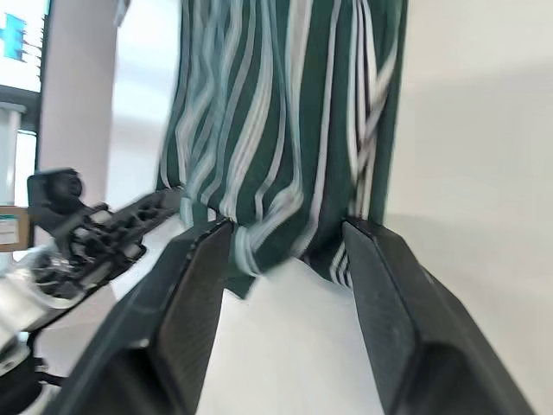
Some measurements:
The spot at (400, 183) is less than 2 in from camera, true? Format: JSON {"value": false}
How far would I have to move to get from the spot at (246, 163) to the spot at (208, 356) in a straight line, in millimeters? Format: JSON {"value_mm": 82}
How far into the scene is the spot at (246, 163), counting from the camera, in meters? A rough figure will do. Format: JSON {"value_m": 0.12}
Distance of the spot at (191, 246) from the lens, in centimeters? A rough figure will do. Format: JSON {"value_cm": 7}
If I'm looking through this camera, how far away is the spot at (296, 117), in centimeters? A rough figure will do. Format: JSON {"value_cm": 10}
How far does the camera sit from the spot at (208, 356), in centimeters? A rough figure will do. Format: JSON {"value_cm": 7}
